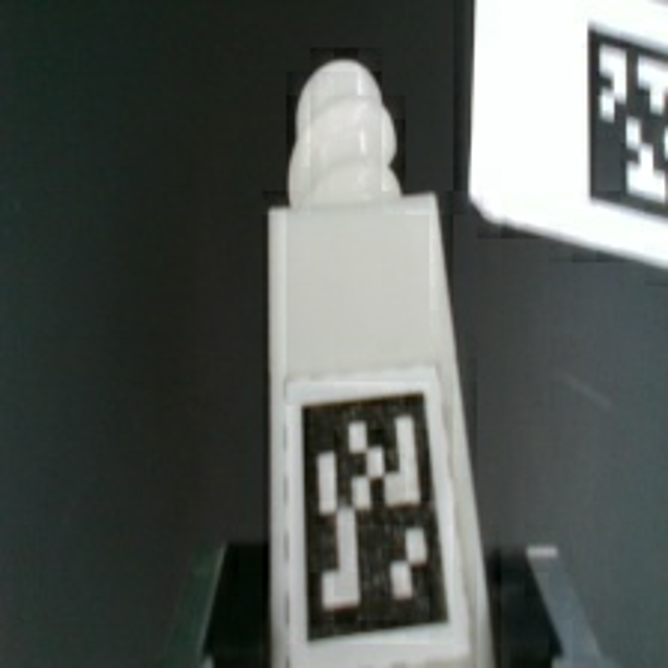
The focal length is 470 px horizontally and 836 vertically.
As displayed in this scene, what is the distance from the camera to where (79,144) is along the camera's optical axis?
17.5 centimetres

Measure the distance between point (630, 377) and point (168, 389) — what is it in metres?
0.182

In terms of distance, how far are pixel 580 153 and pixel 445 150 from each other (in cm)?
5.8

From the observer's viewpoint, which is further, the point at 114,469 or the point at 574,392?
the point at 574,392

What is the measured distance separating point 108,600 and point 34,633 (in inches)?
0.95

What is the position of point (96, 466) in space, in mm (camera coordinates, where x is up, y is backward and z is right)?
(-27, -166, -85)

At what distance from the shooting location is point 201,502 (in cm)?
16.9

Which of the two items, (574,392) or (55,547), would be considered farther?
(574,392)

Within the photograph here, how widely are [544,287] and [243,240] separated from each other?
121 mm

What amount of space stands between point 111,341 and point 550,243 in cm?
17.2

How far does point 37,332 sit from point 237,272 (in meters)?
0.070

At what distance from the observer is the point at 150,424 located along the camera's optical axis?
17.0 centimetres

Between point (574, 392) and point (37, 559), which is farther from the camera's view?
point (574, 392)

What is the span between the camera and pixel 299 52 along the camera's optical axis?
18.9 cm

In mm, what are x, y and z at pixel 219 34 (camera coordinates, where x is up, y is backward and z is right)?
(65, -186, -47)

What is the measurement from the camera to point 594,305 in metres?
0.194

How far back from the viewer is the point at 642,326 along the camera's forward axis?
0.642 feet

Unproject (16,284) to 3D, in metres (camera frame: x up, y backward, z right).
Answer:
(0.009, -0.168, -0.115)

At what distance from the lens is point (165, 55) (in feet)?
0.596

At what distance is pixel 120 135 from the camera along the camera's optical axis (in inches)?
6.98

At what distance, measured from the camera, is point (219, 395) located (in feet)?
0.569
